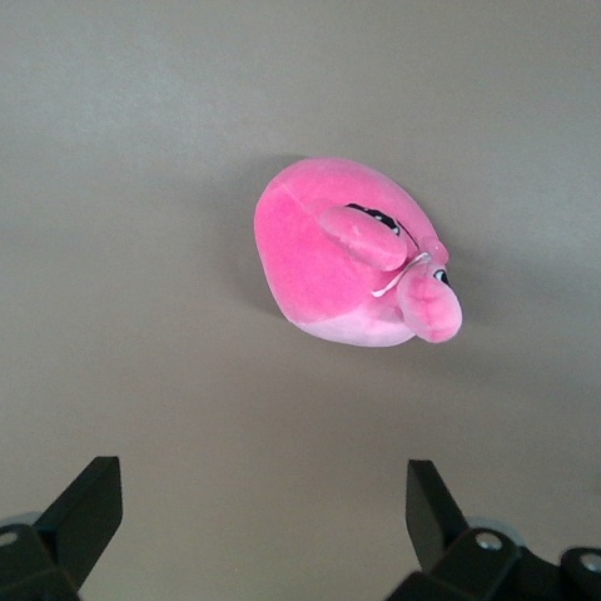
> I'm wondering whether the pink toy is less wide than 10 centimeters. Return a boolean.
False
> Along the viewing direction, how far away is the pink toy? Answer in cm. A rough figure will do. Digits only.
31
